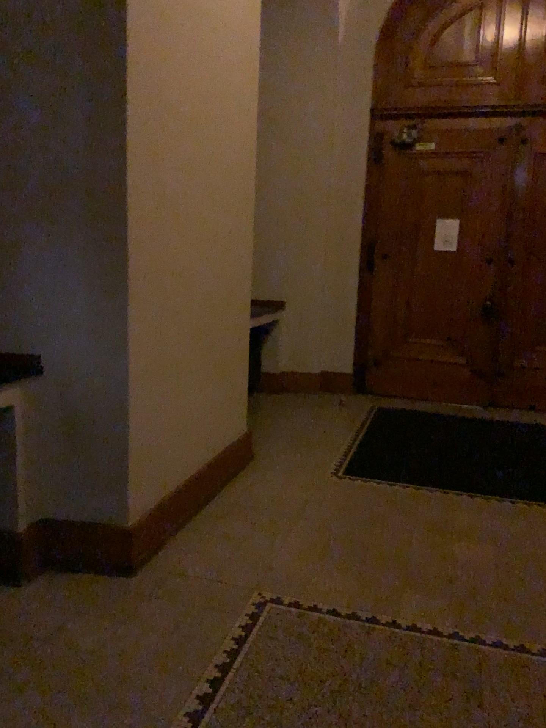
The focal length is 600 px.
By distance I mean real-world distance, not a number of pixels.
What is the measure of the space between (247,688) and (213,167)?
2.48m

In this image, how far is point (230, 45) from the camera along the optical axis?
3.38 m

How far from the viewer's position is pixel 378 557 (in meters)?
2.85

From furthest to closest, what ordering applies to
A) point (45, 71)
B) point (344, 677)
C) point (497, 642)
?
point (45, 71), point (497, 642), point (344, 677)

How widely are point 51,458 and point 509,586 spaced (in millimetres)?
2075

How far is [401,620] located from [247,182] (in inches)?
107

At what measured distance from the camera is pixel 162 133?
264cm

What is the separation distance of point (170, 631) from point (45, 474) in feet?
2.92

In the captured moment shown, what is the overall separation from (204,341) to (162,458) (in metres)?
0.73

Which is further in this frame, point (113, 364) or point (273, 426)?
point (273, 426)

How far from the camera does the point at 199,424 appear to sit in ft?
11.0

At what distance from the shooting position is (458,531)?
3.15 m

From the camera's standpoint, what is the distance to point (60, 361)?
102 inches

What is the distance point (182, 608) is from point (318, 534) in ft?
3.00

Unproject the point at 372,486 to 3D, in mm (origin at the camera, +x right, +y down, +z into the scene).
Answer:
(626, 810, 3756)

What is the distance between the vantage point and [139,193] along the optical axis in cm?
256

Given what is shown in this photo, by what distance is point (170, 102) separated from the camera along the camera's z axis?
2.69m

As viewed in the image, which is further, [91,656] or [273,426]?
[273,426]

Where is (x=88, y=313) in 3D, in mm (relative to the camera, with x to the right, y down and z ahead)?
(-775, -182, 2551)

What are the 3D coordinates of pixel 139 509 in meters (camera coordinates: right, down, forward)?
(-0.62, 0.71, 2.82)

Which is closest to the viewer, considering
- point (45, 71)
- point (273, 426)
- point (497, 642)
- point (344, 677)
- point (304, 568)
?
point (344, 677)

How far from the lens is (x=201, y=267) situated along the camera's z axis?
3.21 meters

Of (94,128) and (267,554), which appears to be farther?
(267,554)
